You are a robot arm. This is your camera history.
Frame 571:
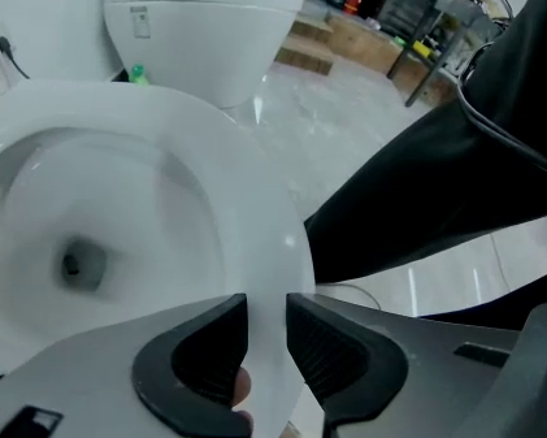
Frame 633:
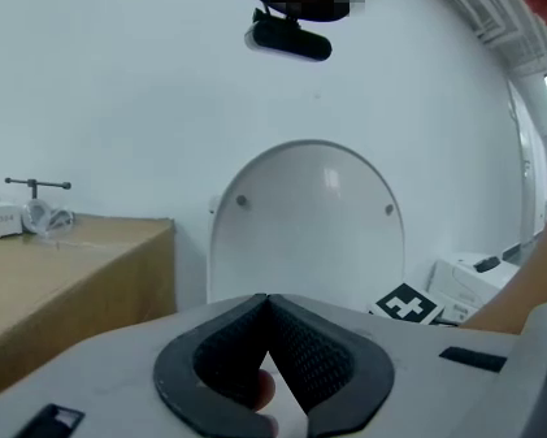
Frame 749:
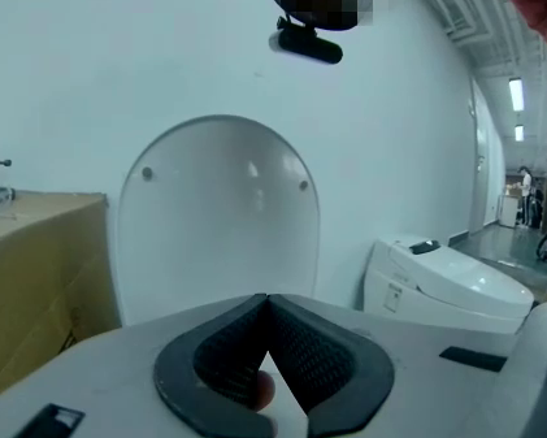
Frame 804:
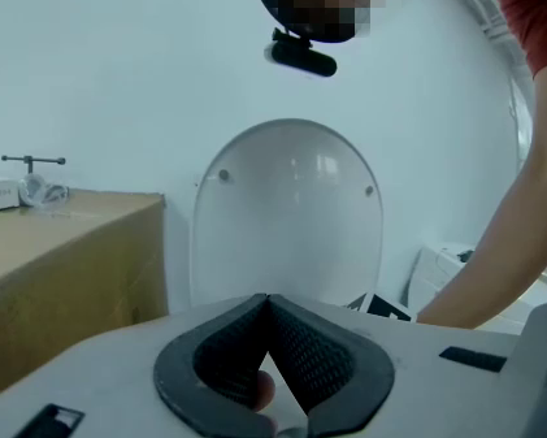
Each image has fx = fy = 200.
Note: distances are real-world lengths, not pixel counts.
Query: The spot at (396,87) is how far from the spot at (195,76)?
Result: 73.5 centimeters
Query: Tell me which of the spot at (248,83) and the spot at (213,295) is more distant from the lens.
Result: The spot at (248,83)
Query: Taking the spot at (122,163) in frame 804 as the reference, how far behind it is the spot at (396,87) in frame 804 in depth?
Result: 19.8 centimeters
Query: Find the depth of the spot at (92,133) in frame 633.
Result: 35.9 centimeters
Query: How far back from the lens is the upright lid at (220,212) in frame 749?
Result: 31.1 centimeters
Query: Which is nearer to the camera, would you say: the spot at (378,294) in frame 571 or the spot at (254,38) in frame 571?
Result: The spot at (254,38) in frame 571
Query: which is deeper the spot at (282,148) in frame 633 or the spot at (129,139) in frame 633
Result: The spot at (129,139) in frame 633
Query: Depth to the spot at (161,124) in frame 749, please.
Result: 41.7 centimeters
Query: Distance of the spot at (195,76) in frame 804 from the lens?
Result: 41.1 centimeters
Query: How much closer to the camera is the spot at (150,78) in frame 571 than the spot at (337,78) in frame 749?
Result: 12.2 centimeters
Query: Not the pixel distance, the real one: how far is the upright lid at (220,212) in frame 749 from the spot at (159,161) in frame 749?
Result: 12.4 centimeters
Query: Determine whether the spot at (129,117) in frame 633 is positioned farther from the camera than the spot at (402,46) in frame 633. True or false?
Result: False
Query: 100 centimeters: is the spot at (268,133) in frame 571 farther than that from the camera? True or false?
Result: False
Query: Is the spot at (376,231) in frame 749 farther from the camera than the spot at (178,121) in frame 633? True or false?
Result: True
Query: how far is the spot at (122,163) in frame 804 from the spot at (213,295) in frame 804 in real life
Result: 40.3 centimeters
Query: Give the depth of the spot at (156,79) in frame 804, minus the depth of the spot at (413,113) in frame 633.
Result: -26.0 centimeters
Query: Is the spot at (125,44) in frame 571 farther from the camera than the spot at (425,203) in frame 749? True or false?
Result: False
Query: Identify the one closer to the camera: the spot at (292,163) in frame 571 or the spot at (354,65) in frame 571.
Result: The spot at (292,163) in frame 571
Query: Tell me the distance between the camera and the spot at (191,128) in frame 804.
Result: 43.9 centimeters
